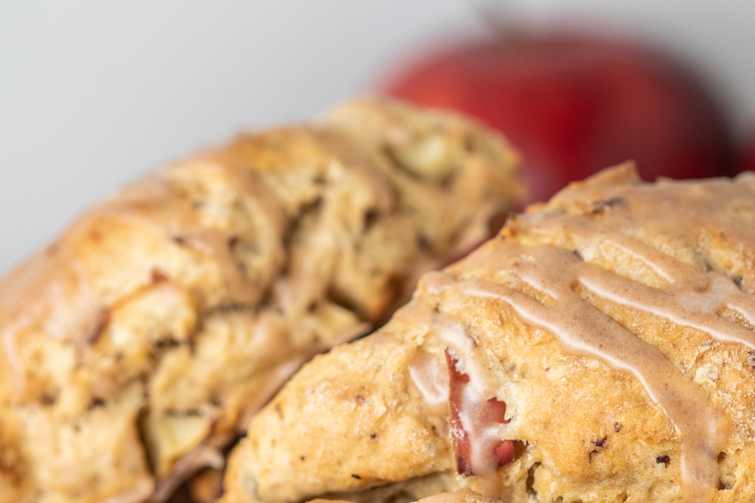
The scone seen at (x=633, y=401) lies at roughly 17 centimeters from the camera.
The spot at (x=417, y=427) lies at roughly 18 centimeters from the camera.
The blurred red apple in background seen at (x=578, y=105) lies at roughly 38 centimeters from the camera.
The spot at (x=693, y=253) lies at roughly 19 centimeters from the camera.
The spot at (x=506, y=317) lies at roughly 18 centimeters from the camera.
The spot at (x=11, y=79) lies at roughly 44 centimeters from the camera.
